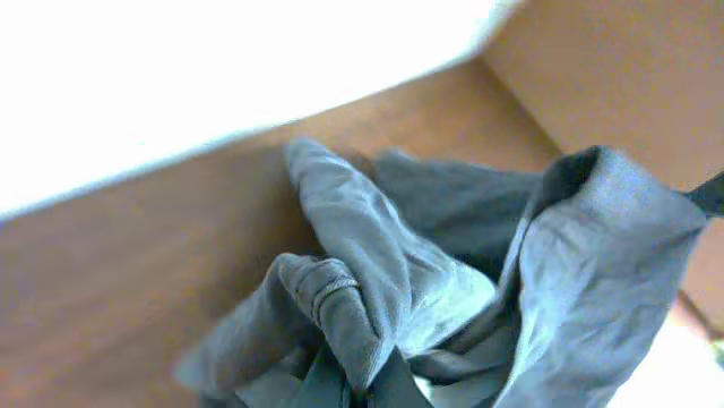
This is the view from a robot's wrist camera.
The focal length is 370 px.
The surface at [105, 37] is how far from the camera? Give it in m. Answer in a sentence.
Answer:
The distance between the lens and the surface at [105, 37] is 0.251 m.
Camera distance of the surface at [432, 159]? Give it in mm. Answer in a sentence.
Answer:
In this image, the depth of the surface at [432, 159] is roughly 628 mm.
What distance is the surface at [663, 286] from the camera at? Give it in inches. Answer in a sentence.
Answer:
The surface at [663, 286] has a depth from the camera of 11.5 in.
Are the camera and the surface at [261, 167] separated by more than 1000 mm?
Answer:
Nope
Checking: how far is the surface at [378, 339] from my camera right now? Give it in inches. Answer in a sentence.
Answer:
The surface at [378, 339] lies at roughly 3.0 in from the camera.
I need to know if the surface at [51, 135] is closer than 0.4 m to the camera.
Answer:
Yep
